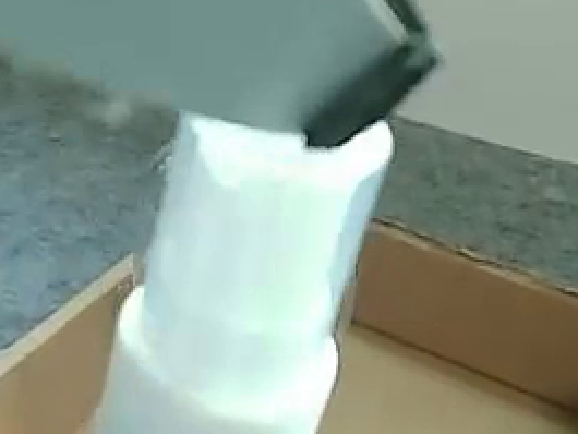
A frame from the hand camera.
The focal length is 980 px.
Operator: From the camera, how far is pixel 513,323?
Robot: around 31.7 cm
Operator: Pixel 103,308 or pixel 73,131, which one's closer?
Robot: pixel 103,308
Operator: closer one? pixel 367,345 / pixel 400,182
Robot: pixel 367,345
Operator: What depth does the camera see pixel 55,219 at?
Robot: around 38.3 cm
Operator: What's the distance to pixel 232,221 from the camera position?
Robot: around 8.6 cm
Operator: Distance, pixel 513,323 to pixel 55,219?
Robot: around 17.8 cm
